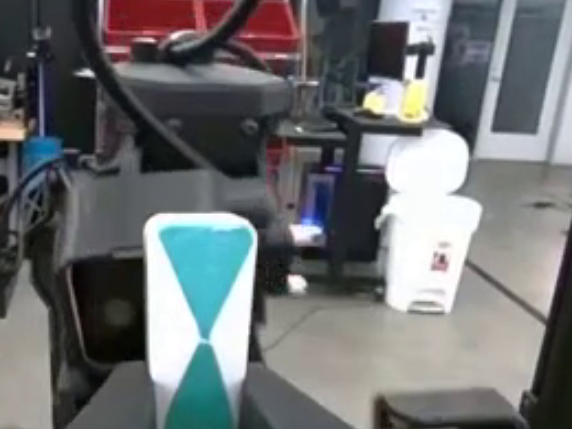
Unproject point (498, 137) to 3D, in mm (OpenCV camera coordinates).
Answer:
(1555, -565, 5935)

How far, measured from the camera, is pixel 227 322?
0.10 meters

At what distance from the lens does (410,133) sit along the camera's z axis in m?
3.92

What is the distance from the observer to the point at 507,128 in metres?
5.93

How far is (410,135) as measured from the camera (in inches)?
156.07

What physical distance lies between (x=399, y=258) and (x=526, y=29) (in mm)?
2707

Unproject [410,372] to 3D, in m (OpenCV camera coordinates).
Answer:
(0.533, 0.707, 3.288)

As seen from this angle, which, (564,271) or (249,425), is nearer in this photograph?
(249,425)

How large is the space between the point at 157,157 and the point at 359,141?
3.77 m

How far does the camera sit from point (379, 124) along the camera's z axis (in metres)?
3.89

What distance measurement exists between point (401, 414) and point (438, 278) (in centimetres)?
386.8

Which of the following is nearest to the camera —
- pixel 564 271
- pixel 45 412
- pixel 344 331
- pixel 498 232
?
pixel 564 271

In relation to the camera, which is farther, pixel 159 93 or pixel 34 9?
pixel 34 9

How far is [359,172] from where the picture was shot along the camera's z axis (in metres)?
4.03

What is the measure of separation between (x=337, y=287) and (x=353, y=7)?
1.95 m

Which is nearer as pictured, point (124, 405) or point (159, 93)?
point (124, 405)

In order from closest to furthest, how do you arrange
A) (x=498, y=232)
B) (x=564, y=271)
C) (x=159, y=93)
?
(x=159, y=93) < (x=564, y=271) < (x=498, y=232)

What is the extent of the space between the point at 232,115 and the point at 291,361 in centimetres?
307.2

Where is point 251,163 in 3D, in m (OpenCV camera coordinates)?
(-0.013, -0.017, 0.253)

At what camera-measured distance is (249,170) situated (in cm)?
25.3

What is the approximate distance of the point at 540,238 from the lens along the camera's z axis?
18.156ft

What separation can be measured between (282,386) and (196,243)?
2.2 cm

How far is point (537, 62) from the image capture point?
588.5cm
